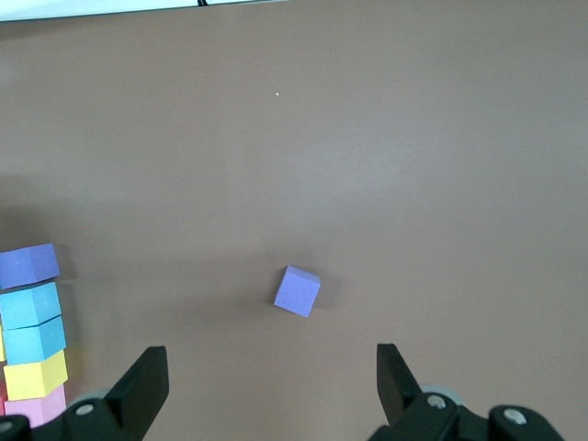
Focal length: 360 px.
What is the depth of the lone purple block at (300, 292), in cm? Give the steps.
Physical span ≈ 6.3 cm
Edge pixels: (280, 284), (316, 298)
Span in the image = √((316 − 280)² + (298 − 284)²) = 39 px
Distance = focal length × physical span ÷ span in the image = 360 × 6.3 ÷ 39 = 58.2 cm
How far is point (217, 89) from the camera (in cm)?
62.3
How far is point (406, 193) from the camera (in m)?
0.63
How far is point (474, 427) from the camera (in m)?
0.10
